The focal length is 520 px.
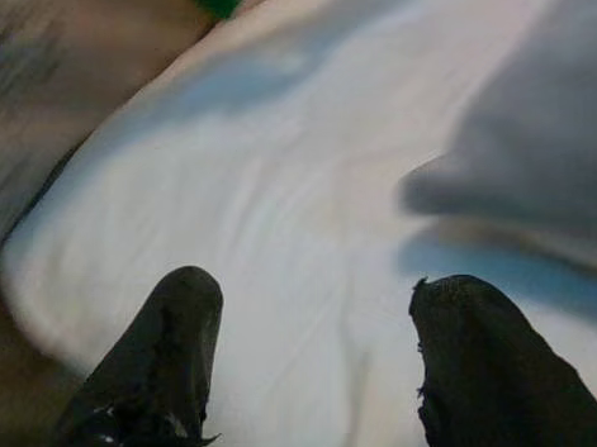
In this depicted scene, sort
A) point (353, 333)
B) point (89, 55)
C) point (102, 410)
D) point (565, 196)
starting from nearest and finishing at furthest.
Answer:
point (102, 410), point (565, 196), point (353, 333), point (89, 55)

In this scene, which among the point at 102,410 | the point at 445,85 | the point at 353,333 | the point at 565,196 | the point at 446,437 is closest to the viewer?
the point at 102,410

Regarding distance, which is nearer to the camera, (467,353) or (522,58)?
(467,353)

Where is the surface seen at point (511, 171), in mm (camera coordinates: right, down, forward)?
(69, -17, 171)

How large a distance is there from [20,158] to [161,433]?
1.078 ft

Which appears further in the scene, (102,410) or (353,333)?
(353,333)

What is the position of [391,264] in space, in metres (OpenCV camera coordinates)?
(0.043, 0.019, 0.242)

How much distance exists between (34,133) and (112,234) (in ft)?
0.37

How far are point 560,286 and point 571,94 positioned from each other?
8.6cm

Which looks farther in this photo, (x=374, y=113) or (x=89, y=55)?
(x=89, y=55)

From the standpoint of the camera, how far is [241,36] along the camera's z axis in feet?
1.18

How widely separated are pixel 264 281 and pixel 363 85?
13.2 cm

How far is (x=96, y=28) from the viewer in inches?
14.36

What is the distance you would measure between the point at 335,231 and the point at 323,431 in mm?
95

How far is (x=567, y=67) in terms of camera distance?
163mm

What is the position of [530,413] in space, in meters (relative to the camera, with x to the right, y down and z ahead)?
(0.029, 0.024, 0.064)

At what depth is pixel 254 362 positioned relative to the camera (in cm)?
24.5

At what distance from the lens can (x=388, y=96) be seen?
0.30 m

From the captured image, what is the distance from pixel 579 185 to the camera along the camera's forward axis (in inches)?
6.21

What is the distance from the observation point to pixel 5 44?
0.33 meters

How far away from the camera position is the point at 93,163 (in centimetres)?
32.8

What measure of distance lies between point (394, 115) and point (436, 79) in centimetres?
3.4

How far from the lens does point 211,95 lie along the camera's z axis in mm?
333
